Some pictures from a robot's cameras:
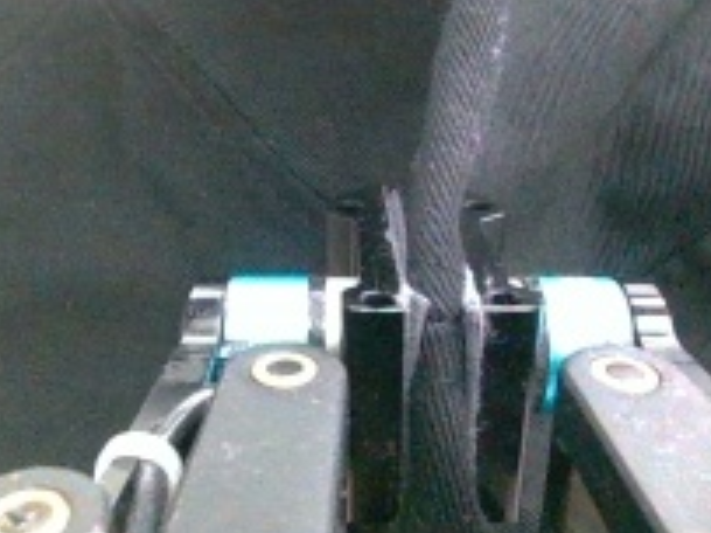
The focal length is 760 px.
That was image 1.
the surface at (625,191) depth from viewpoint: 6 inches.
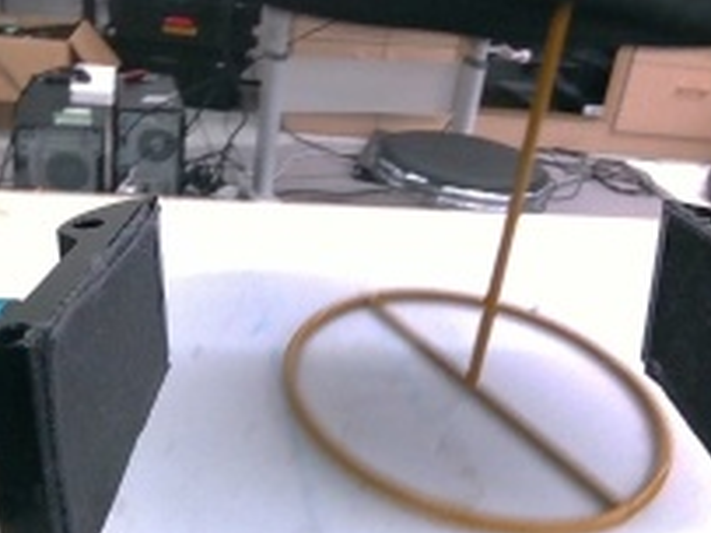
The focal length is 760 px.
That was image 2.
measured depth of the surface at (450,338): 14 inches.
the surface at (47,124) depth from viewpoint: 54 inches.
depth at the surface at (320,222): 18 inches.
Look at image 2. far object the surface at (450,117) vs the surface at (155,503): The surface at (450,117).
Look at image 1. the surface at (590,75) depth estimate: 6 inches.
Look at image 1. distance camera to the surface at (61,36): 6 inches.
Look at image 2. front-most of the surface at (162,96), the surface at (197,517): The surface at (197,517).
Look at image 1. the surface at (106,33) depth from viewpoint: 6 inches.
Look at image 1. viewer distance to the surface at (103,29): 6 inches.
